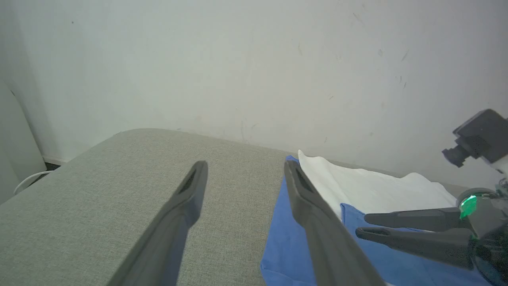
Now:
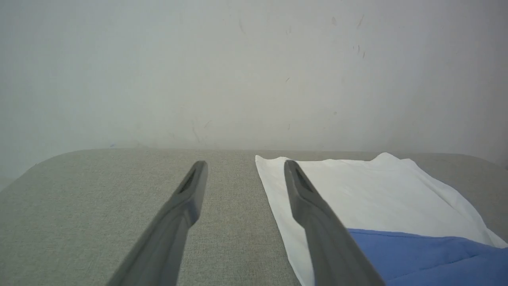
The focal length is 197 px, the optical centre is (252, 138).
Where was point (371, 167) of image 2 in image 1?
[400, 183]
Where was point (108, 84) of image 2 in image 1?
[186, 80]
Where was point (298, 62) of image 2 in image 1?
[344, 83]
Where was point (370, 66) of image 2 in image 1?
[411, 95]
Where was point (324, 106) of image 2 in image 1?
[362, 125]
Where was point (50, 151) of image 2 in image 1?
[125, 127]
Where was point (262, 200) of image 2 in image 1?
hidden
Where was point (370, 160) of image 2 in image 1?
[400, 177]
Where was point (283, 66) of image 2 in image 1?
[330, 84]
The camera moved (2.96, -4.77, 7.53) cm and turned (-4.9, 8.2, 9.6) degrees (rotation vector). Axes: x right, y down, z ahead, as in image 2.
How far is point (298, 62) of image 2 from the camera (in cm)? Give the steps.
In image 1: (344, 83)
Lens distortion: small
Corrected for the turn = (344, 83) rotated by (4.9, -8.2, -9.6) degrees = (303, 56)
Disparity in y = 56 - 62 = -6 px, too small to triangulate
Depth ≈ 45.0 cm
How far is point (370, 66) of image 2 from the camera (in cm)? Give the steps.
In image 1: (411, 95)
Lens distortion: small
Corrected for the turn = (411, 95) rotated by (4.9, -8.2, -9.6) degrees = (363, 60)
Disparity in x = 363 - 370 = -7 px, too small to triangulate
Depth ≈ 47.1 cm
